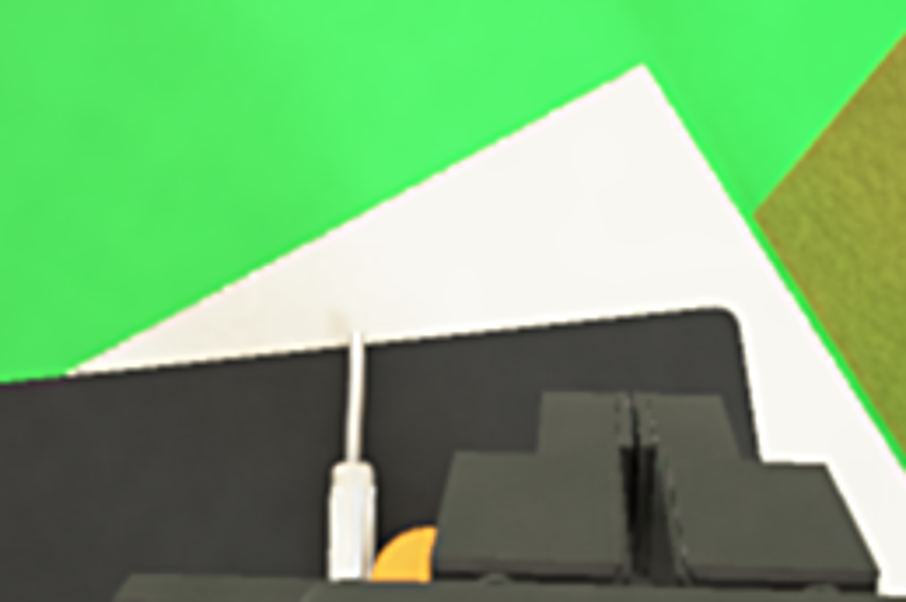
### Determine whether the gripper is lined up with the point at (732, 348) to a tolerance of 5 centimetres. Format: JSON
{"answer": false}

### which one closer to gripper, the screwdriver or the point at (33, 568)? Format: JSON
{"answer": "screwdriver"}

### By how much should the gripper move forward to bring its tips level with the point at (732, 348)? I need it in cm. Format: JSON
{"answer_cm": 29.7}

